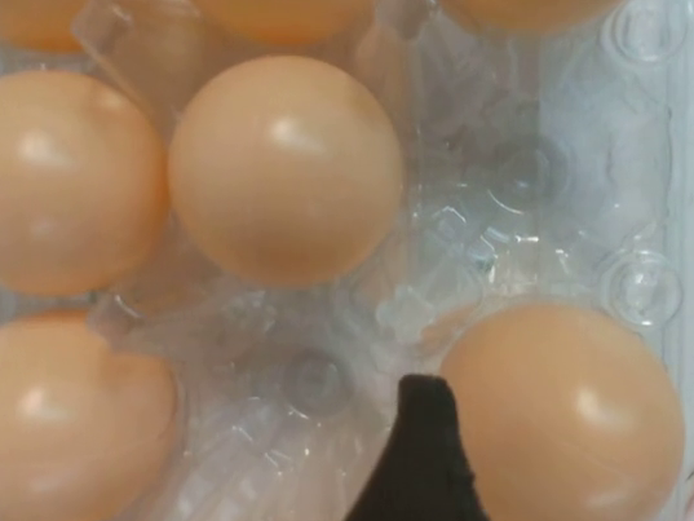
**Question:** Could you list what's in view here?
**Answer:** Brown eggs, clear plastic carton, dark gripper tip

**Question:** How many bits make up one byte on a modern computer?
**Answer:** Eight bits

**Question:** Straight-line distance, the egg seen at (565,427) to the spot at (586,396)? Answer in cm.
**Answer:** 0.6 cm

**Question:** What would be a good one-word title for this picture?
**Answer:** Eggs

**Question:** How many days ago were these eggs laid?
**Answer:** Can't tell from a photo.

